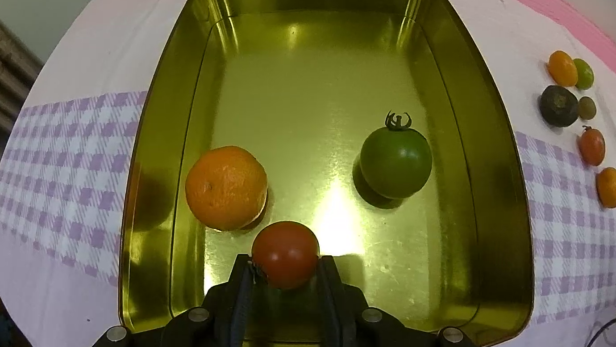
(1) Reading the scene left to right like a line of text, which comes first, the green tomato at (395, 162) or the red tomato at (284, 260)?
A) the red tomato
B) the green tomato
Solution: A
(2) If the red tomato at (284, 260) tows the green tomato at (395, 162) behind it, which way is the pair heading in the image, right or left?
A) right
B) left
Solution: B
